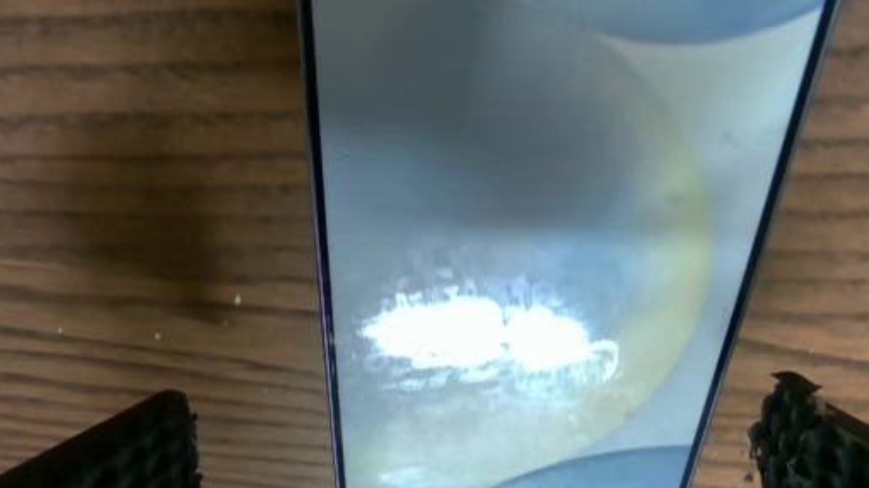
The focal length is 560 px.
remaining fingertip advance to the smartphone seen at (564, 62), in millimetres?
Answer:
13 mm
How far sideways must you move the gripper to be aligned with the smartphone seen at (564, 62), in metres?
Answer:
right by 0.016 m
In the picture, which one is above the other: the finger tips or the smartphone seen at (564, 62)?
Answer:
the smartphone seen at (564, 62)
